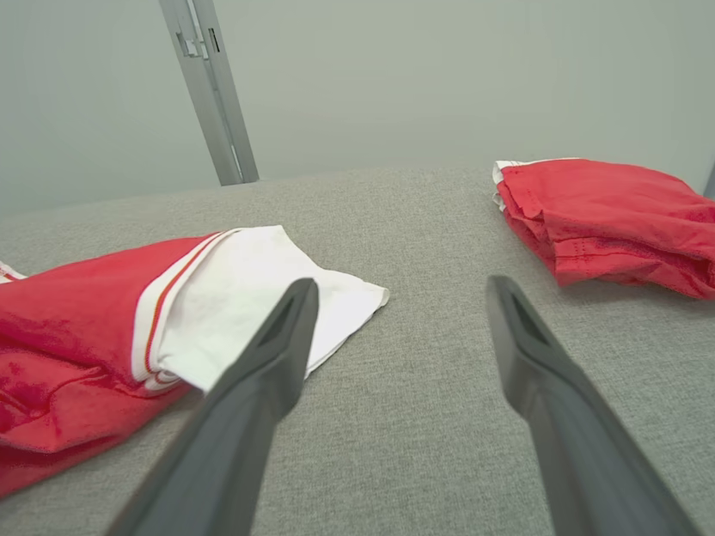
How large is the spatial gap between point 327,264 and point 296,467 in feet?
0.479

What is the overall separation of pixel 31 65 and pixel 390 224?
1.985 feet

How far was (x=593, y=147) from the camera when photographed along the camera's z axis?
0.768m

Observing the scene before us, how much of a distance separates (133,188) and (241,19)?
33.0 centimetres

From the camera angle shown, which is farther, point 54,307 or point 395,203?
point 395,203

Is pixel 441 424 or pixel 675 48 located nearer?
pixel 441 424

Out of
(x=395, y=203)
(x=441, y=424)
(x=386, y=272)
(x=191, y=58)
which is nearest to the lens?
(x=441, y=424)

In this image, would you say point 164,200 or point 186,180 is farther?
point 186,180

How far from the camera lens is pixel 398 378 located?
8.92 inches

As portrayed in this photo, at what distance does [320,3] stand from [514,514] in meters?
0.646

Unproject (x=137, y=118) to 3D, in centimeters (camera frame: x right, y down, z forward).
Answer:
(-33.7, -22.9, 65.5)

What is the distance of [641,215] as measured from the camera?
0.240 meters

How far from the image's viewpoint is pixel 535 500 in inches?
6.87

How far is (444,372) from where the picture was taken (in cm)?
22.7

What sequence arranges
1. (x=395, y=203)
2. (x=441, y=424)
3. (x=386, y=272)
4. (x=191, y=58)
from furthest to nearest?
(x=191, y=58) → (x=395, y=203) → (x=386, y=272) → (x=441, y=424)

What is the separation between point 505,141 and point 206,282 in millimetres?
654

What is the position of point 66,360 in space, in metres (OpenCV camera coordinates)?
(-0.152, 0.049, 0.228)

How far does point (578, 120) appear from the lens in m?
0.733

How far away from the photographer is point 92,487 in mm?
205

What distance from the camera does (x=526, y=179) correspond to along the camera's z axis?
335mm

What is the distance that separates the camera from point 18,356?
228 millimetres

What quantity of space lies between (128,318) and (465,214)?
0.847 ft

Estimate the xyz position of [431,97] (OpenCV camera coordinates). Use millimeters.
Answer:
(122, -281, 677)
